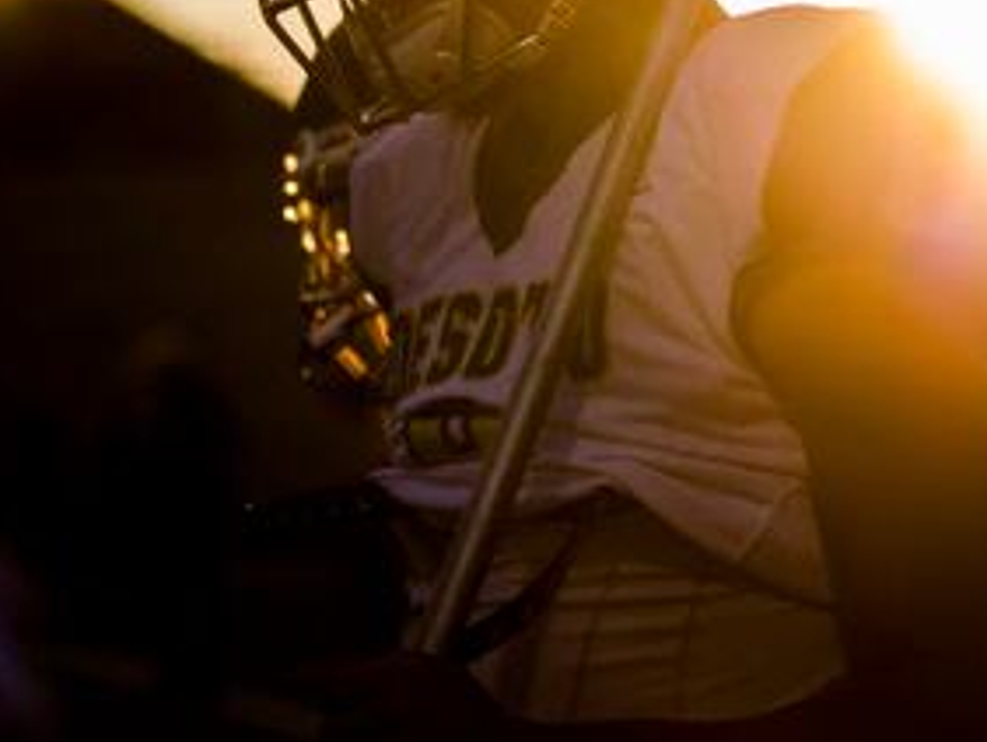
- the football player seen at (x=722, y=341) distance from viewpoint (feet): 6.2
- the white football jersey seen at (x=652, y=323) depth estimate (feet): 6.3
